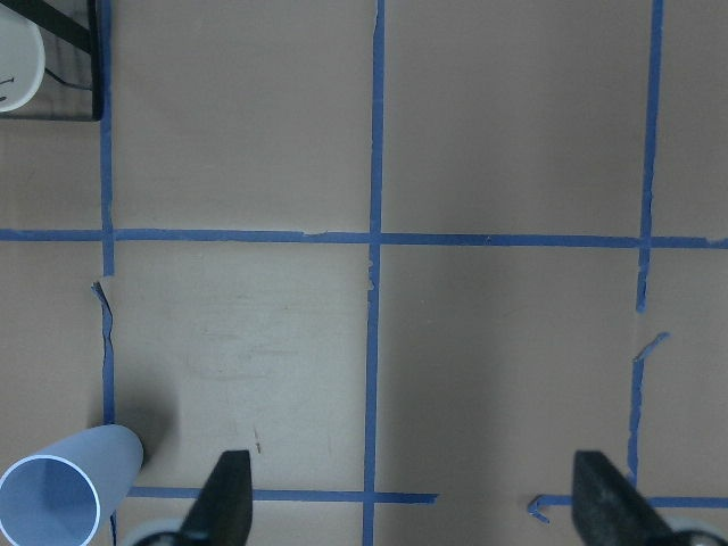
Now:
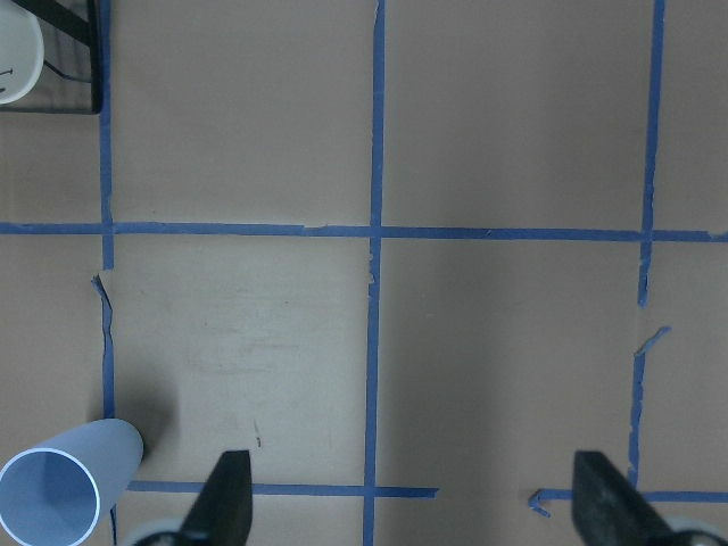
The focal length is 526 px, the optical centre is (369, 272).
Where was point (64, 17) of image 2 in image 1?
[65, 25]
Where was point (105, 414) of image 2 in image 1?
[105, 420]
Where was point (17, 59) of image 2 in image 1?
[18, 68]
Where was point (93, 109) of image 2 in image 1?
[94, 116]
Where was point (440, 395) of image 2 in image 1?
[440, 401]
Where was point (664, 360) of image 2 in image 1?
[663, 365]
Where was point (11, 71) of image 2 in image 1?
[13, 79]
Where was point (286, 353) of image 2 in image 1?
[285, 359]
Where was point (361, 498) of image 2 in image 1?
[360, 504]
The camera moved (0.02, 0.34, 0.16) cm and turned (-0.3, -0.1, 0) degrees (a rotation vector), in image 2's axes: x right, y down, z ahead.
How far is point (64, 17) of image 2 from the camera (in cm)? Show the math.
In image 1: (65, 25)
Lens distortion: small
Corrected for the turn = (65, 25) rotated by (0.3, 0.1, 0) degrees = (65, 22)
Parallax in y = 22 - 17 = 5 px, too small to triangulate
Depth by eye ≈ 40.7 cm
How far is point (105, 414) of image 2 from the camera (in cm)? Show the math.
In image 1: (105, 420)
Lens distortion: small
Corrected for the turn = (105, 420) rotated by (0.3, 0.1, 0) degrees = (107, 417)
Parallax in y = 417 - 414 = 3 px, too small to triangulate
Depth by eye ≈ 48.5 cm
